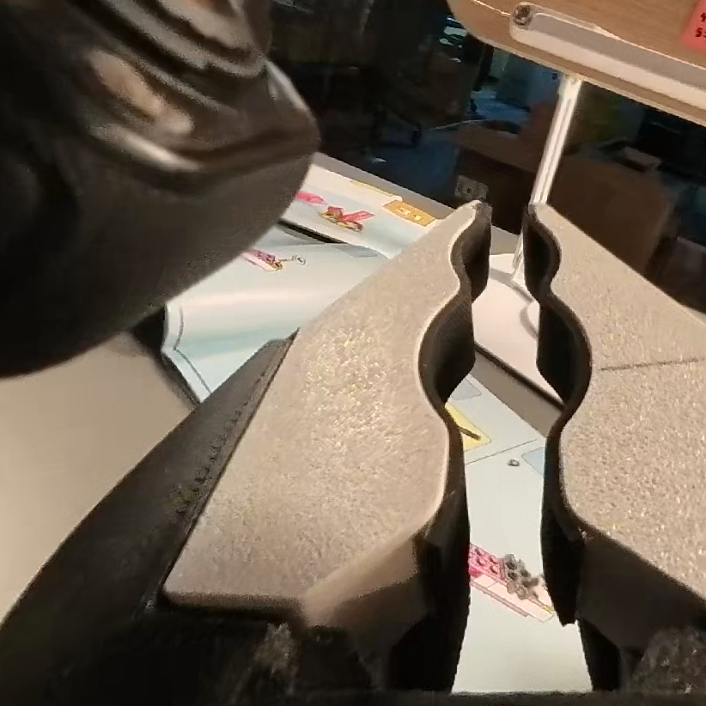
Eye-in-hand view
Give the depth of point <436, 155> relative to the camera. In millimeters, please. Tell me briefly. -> Point <436, 155> is at a depth of 3841 mm.
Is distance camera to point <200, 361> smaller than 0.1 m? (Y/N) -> N
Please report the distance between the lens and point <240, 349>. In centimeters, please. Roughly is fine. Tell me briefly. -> The estimated depth of point <240, 349> from the camera is 31 cm.
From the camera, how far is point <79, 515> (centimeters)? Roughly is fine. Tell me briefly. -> The distance from the camera to point <79, 515> is 22 cm.
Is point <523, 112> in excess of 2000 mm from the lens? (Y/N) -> Y
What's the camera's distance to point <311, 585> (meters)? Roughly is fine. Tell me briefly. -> The camera is separated from point <311, 585> by 0.07 m.
